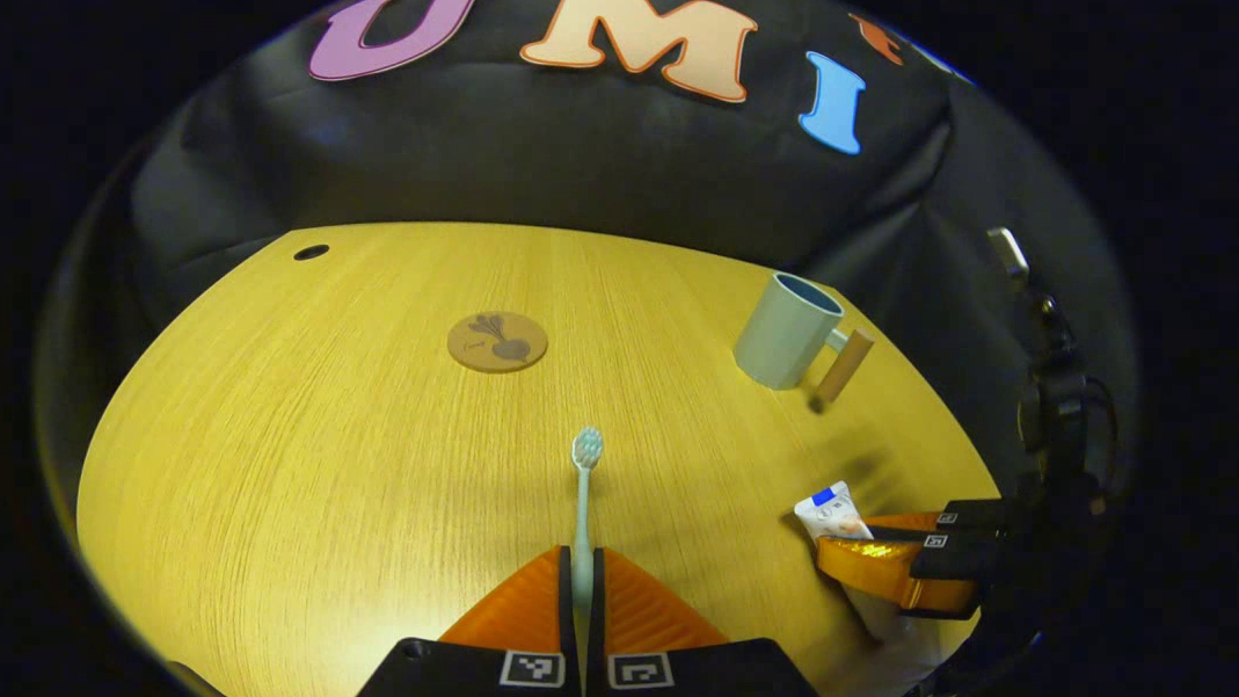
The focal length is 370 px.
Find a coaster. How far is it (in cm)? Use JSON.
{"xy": [497, 342], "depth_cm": 27.4}
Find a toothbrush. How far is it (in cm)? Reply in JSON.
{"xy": [584, 486], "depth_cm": 17.0}
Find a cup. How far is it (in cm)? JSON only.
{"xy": [784, 346], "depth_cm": 27.2}
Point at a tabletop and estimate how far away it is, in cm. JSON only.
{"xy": [311, 464], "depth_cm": 16.7}
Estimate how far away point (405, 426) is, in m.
0.203
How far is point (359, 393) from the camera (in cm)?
21.4
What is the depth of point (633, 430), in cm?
23.5
